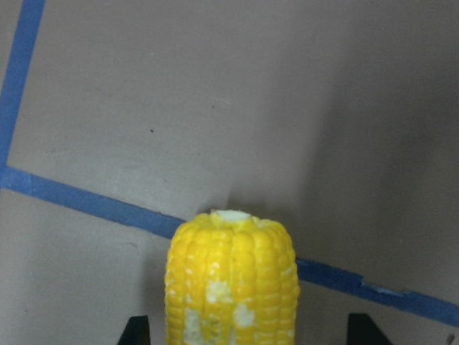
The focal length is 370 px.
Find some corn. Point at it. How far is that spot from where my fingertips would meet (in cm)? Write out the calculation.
Where the fingertips would meet: at (246, 328), depth ~ 16.0 cm
Corn: at (232, 281), depth ~ 12.4 cm
Ahead = object depth - fingertip depth = 12.4 - 16.0 = -3.6 cm
Right of the fingertips ~ -0.7 cm
Down from the fingertips ~ -2.8 cm
Distance = sqrt(ahead**2 + right**2 + down**2) = sqrt((-3.6)**2 + (-0.7)**2 + (-2.8)**2) = 4.6 cm
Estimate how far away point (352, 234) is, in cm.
16.9
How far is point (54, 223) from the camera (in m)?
0.173
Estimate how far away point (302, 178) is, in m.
0.168
